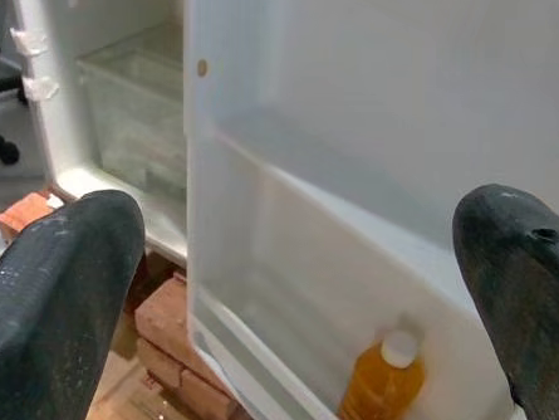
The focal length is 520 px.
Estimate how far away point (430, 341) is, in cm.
45.6
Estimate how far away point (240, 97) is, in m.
0.479
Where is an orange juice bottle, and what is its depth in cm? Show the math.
Location: (377, 395)
Endpoints: (353, 373), (409, 404)
Apparent size = sqrt((409 - 353)^2 + (404 - 373)^2) = 64 px
Actual size ≈ 5.8 cm
Distance from the camera = focal length * actual size / apparent size = 520 * 5.8 / 64 = 47.1 cm
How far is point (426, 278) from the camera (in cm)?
34.4
